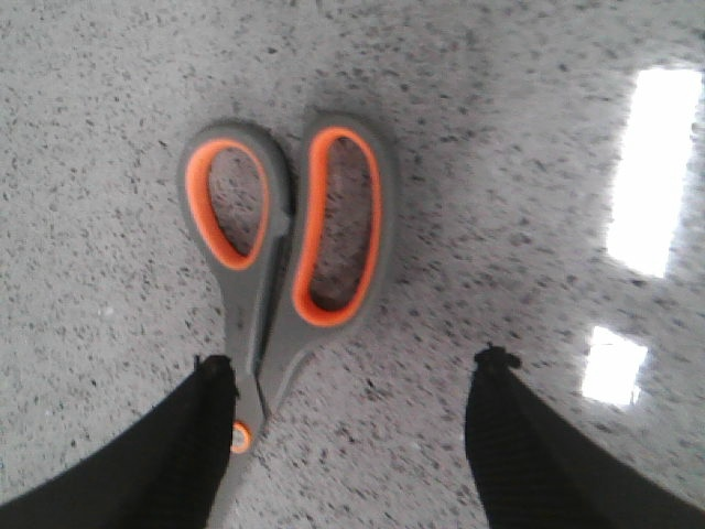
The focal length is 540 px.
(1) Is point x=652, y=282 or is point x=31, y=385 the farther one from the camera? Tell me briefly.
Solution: Between point x=652, y=282 and point x=31, y=385, the more distant from the lens is point x=31, y=385.
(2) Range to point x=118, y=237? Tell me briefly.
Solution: Relative to the camera, point x=118, y=237 sits at a depth of 211 mm.
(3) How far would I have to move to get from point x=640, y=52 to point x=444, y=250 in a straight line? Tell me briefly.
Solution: The estimated distance from point x=444, y=250 to point x=640, y=52 is 78 mm.
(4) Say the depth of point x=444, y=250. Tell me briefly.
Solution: Point x=444, y=250 appears at a camera distance of 176 mm.
